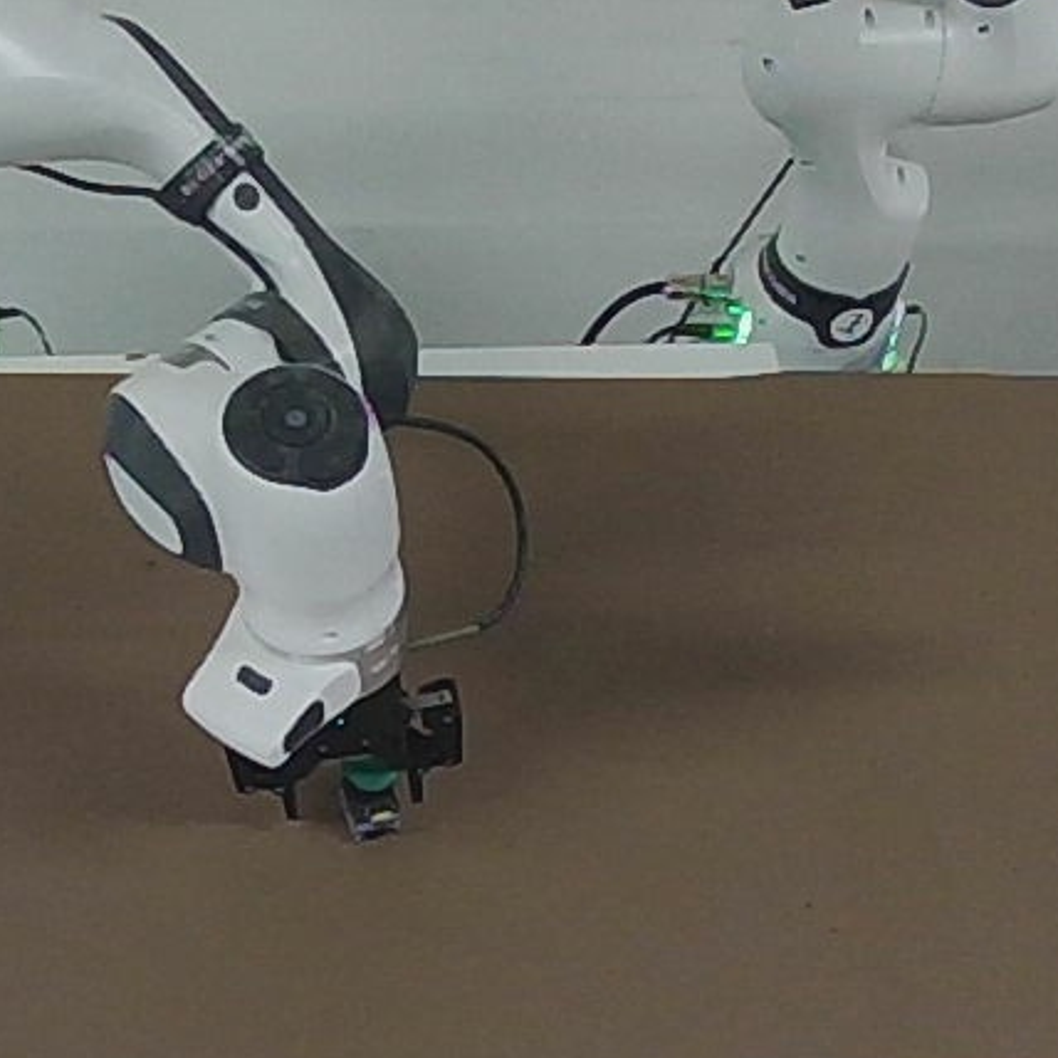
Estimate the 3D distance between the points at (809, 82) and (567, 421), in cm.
30.2
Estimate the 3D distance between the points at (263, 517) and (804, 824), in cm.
48.8
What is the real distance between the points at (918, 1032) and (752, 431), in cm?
50.3
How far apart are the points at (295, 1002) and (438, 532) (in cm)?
39.0
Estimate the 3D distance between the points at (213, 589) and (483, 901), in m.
0.31
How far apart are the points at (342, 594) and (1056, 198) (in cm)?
156.7
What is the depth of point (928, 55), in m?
1.11
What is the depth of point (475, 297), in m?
2.00
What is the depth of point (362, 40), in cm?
168.8
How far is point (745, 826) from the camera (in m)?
1.00
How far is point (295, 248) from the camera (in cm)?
79.2
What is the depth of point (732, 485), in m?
1.18
